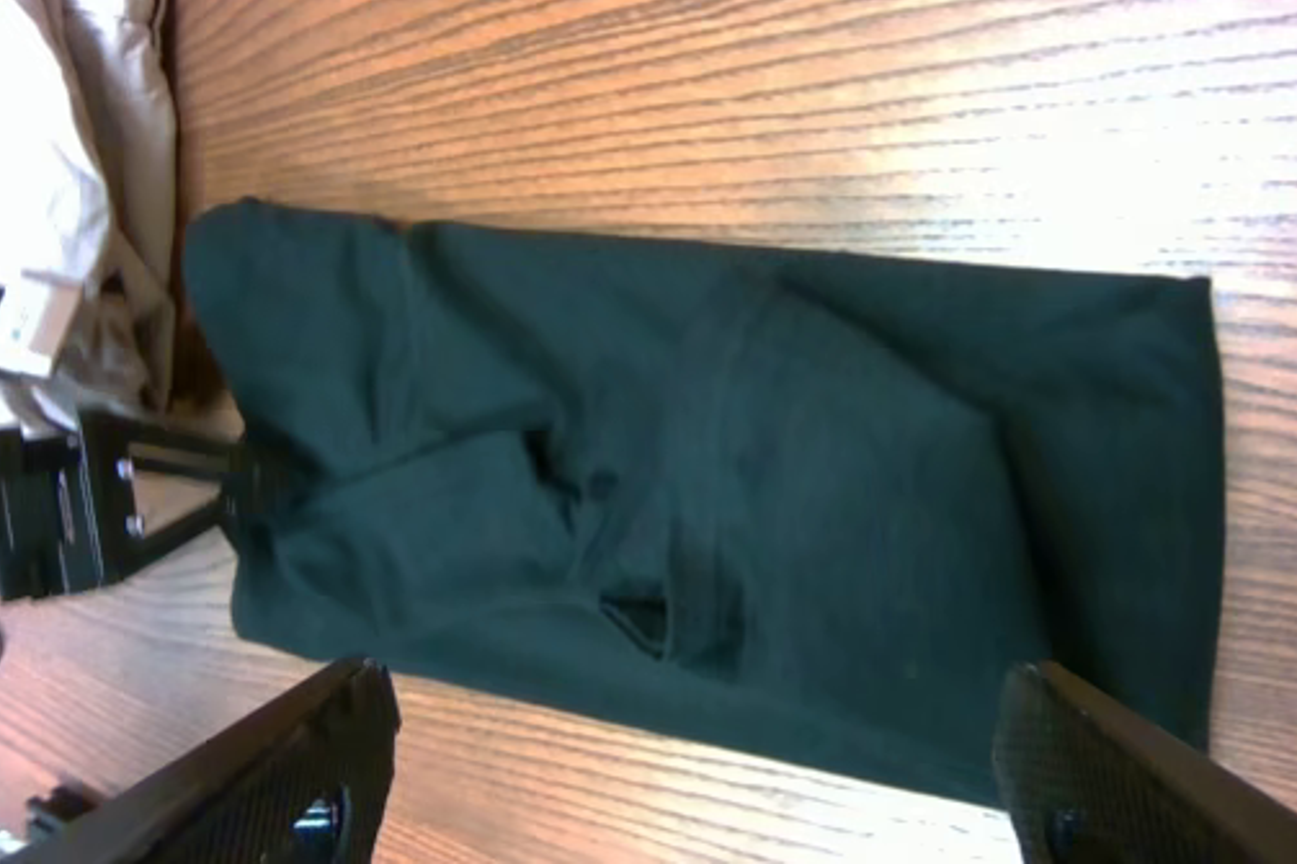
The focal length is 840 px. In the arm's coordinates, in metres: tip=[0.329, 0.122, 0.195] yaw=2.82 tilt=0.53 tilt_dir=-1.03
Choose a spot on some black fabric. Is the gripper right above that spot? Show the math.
Black fabric: pixel (738, 488)
Going straight down, the gripper lands at: (919, 477)
Gap right in the image ≈ -0.054 m
Gap up in the image ≈ -0.008 m
Image right, in the arm's axes = (cos(yaw), sin(yaw)) = (cos(2.82), sin(2.82)) = (-0.949, 0.316)
Image up, in the arm's axes = (-sin(yaw), cos(yaw)) = (-0.316, -0.949)
Move = gap right × image right + gap up × image up = -0.054 × (-0.949, 0.316) + (-0.008) × (-0.316, -0.949) = (0.054, -0.009) m
New position = tip + move = (0.329, 0.122) + (0.054, -0.009) = (0.383, 0.113) m
Length of the move = √(0.054² + (-0.009)²) = 0.055 m
Lined up (within 0.02 m)? 0.055 ≥ 0.02, so no
